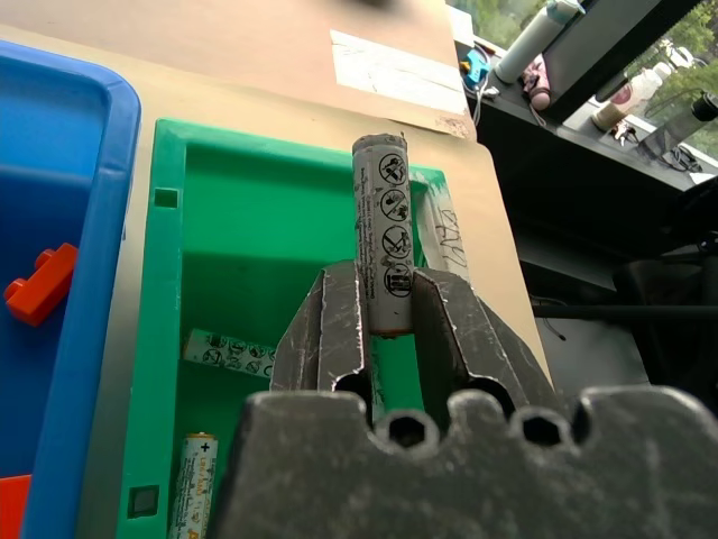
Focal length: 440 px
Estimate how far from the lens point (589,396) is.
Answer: 0.062 m
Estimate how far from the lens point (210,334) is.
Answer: 0.212 m
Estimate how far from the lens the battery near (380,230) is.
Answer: 0.105 m
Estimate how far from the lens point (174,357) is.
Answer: 0.128 m
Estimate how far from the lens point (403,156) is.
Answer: 0.109 m
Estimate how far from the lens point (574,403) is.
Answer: 0.062 m
